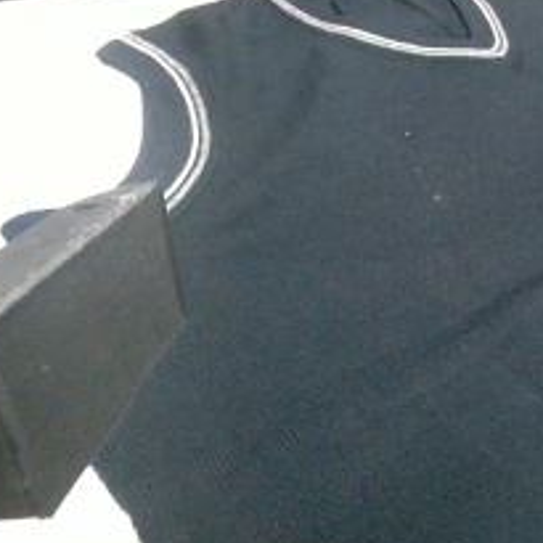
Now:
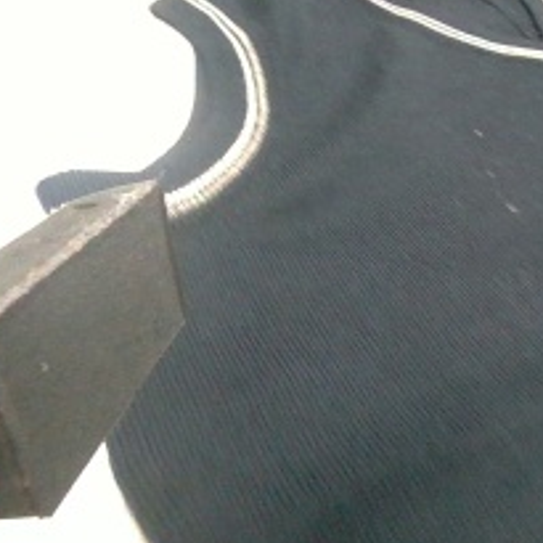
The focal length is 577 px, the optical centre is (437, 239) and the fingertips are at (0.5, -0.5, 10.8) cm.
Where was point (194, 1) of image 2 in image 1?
[136, 43]
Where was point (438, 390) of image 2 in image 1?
[366, 361]
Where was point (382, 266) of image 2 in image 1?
[316, 262]
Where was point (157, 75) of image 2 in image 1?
[106, 117]
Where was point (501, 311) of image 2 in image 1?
[423, 288]
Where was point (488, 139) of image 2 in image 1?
[416, 137]
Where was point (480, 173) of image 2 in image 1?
[408, 170]
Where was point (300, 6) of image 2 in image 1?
[236, 36]
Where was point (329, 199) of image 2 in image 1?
[268, 210]
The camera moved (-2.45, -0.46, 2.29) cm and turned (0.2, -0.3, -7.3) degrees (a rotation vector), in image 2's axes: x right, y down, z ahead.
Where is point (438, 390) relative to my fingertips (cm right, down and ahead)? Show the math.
Match in image 1: (366, 361)
Lens distortion: small
Without the rotation = (366, 361) rotated by (-0.2, 0.3, 7.3) degrees = (354, 353)
Disparity in x = 354 − 438 = -84 px
Pixels from centre = 354 − 437 = -83 px
Depth = (focal length × move right − pixels from centre × move ahead) ÷ disparity = (577 × (-2.45) − (-83) × 2.29) ÷ (-84) = (-1413.65 − (-190.07)) ÷ (-84) = -1223.58 ÷ (-84) = 14.6 cm
Right of the camera = (x − centre x) × depth ÷ focal length = (438 − 437) × 14.6 ÷ 577 = 0.0 cm
Down from the camera = (y − centre y) × depth ÷ focal length = (390 − 239) × 14.6 ÷ 577 = 3.8 cm
From the fingertips = (right, down, depth) − fingertips = (0.0, 3.8, 14.6) − (0.5, -0.5, 10.8) = (-0.5, 4.3, 3.8) cm
Between the fingers? no
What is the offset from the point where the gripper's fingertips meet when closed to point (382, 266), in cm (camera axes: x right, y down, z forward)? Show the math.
Match in image 1: (316, 262)
Lens distortion: small
Without the rotation = (316, 262) rotated by (-0.2, 0.3, 7.3) degrees = (317, 249)
Disparity in x = 317 − 382 = -65 px
Pixels from centre = 317 − 437 = -120 px
Depth = (focal length × move right − pixels from centre × move ahead) ÷ disparity = (577 × (-2.45) − (-120) × 2.29) ÷ (-65) = (-1413.65 − (-274.8)) ÷ (-65) = -1138.85 ÷ (-65) = 17.5 cm
Right of the camera = (x − centre x) × depth ÷ focal length = (382 − 437) × 17.5 ÷ 577 = -1.7 cm
Down from the camera = (y − centre y) × depth ÷ focal length = (266 − 239) × 17.5 ÷ 577 = 0.8 cm
From the fingertips = (right, down, depth) − fingertips = (-1.7, 0.8, 17.5) − (0.5, -0.5, 10.8) = (-2.2, 1.3, 6.7) cm
Between the fingers? no
